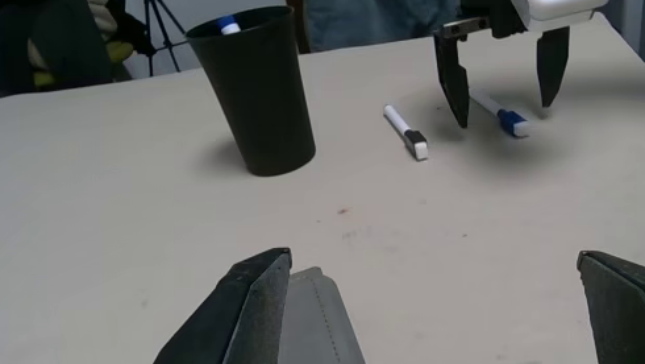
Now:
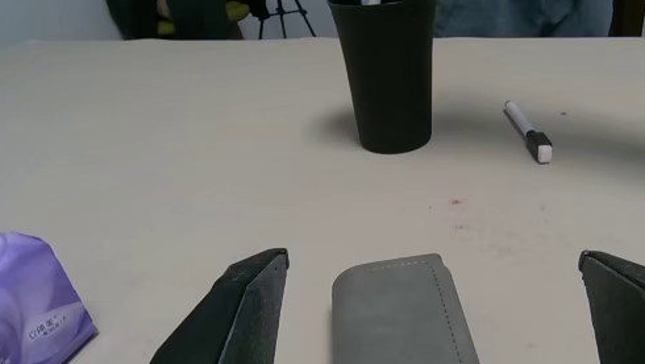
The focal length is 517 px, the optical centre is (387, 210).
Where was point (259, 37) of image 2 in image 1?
[149, 74]
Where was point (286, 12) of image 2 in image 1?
[174, 45]
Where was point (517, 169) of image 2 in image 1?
[399, 169]
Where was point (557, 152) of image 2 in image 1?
[433, 147]
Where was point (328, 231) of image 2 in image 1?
[219, 263]
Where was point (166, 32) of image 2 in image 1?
[44, 83]
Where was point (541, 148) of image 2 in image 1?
[417, 145]
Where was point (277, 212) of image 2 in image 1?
[166, 253]
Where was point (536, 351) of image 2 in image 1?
[423, 340]
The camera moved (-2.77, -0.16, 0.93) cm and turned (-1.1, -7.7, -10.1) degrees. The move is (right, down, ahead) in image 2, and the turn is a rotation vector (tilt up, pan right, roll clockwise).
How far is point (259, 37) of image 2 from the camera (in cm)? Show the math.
In image 1: (149, 74)
Lens distortion: small
Corrected for the turn = (149, 74) rotated by (1.1, 7.7, 10.1) degrees = (254, 38)
Parallax in x = 254 - 259 = -5 px, too small to triangulate
Depth ≈ 224.0 cm
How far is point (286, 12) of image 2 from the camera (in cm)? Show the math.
In image 1: (174, 45)
Lens distortion: small
Corrected for the turn = (174, 45) rotated by (1.1, 7.7, 10.1) degrees = (281, 13)
Parallax in x = 281 - 286 = -5 px, too small to triangulate
Depth ≈ 226.0 cm
